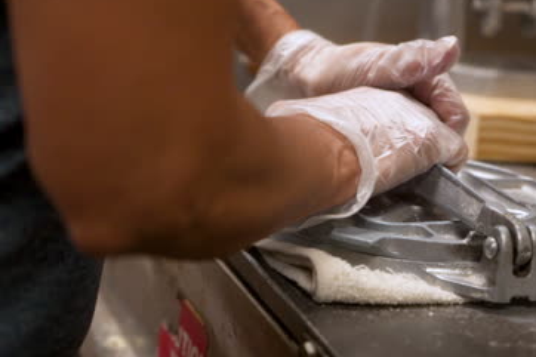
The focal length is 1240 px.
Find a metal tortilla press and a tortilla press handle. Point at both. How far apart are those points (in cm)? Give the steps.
Metal tortilla press: at (462, 233), depth ≈ 93.6 cm
Tortilla press handle: at (473, 209), depth ≈ 92.4 cm
Offset across the image ≈ 1.9 cm
Depth offset = 93.6 − 92.4 = 1.2 cm
Distance = √(offset across the image² + depth offset²) = √(1.9² + 1.2²) = 2.2 cm
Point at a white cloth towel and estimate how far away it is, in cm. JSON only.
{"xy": [413, 289], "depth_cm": 88.1}
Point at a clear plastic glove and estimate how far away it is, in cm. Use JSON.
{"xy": [362, 67], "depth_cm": 104.3}
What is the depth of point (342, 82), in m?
1.067
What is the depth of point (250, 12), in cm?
117.0
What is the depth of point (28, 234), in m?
0.795
